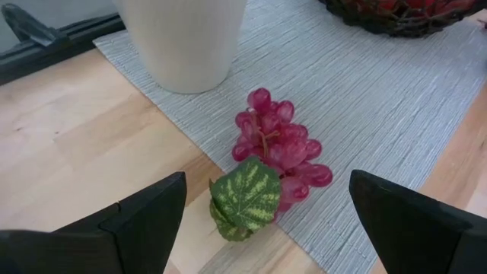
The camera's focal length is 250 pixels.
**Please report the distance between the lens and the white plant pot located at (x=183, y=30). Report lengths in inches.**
7.6 in

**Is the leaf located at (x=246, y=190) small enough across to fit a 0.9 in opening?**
no

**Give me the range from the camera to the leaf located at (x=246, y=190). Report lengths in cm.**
16.1 cm

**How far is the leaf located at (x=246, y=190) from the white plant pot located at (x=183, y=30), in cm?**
13.3 cm

